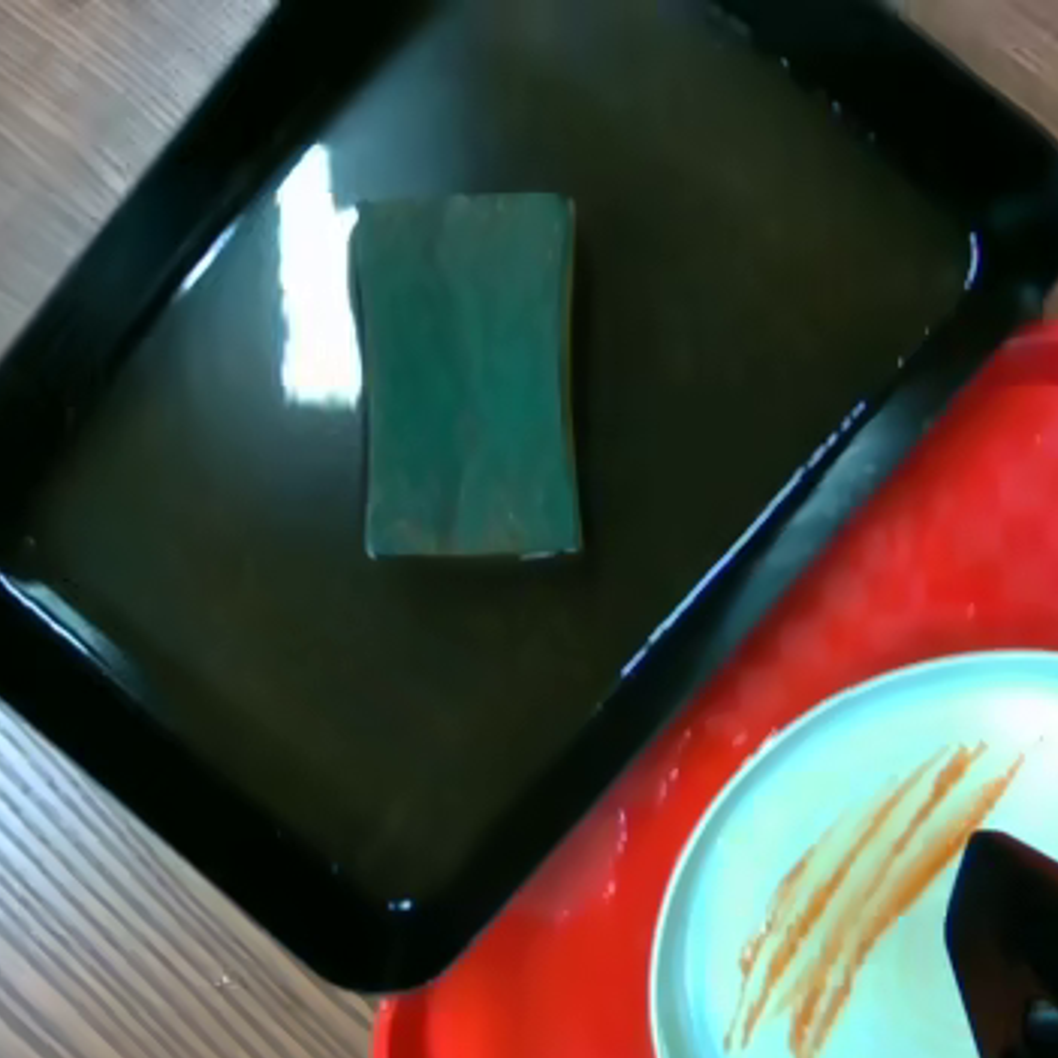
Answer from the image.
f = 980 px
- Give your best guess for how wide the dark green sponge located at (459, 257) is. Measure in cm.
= 5.2
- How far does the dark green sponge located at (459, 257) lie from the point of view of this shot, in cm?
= 25.1
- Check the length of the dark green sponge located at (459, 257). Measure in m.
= 0.093
